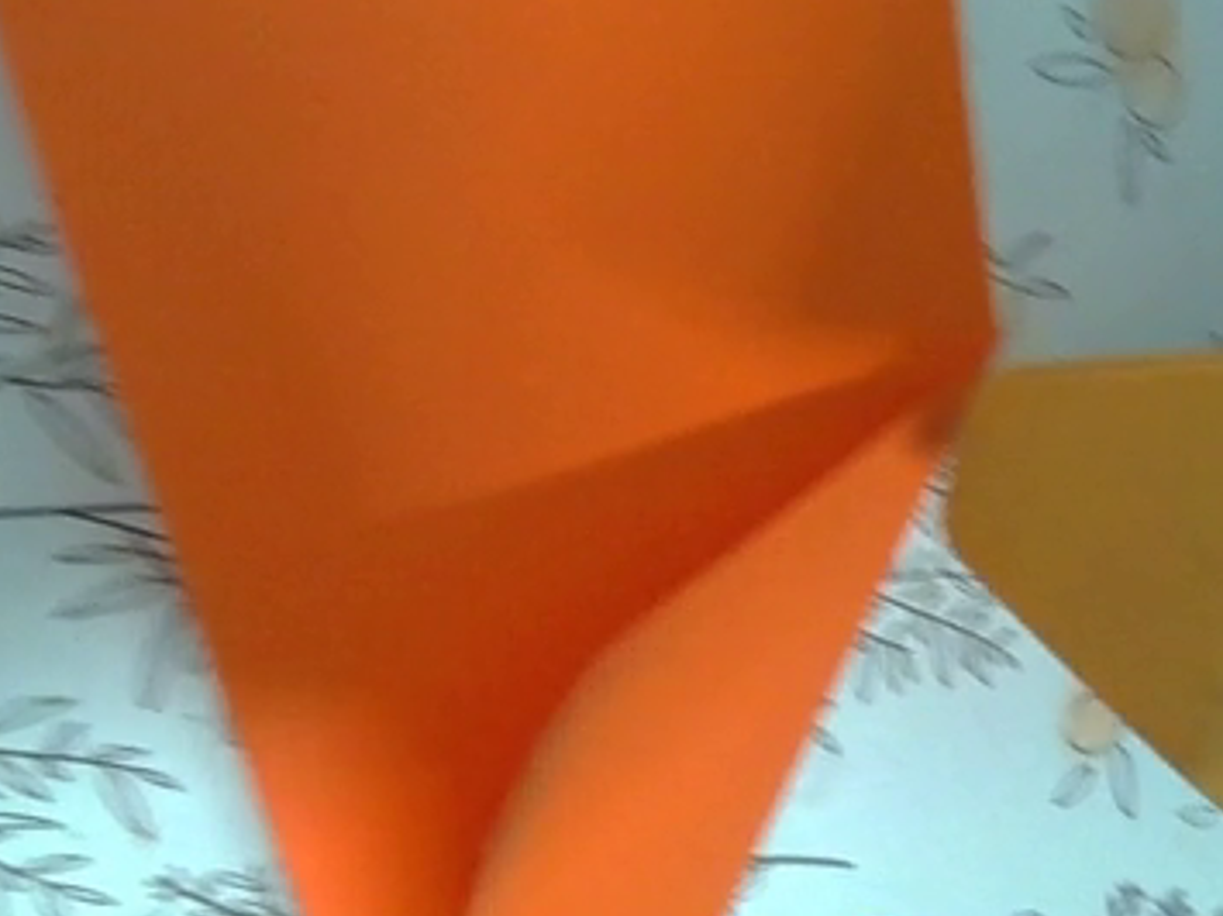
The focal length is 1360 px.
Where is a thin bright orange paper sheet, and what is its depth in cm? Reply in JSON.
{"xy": [477, 29], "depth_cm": 12.7}
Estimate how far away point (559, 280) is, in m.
0.14
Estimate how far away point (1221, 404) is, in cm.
10.0
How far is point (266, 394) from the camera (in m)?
0.12
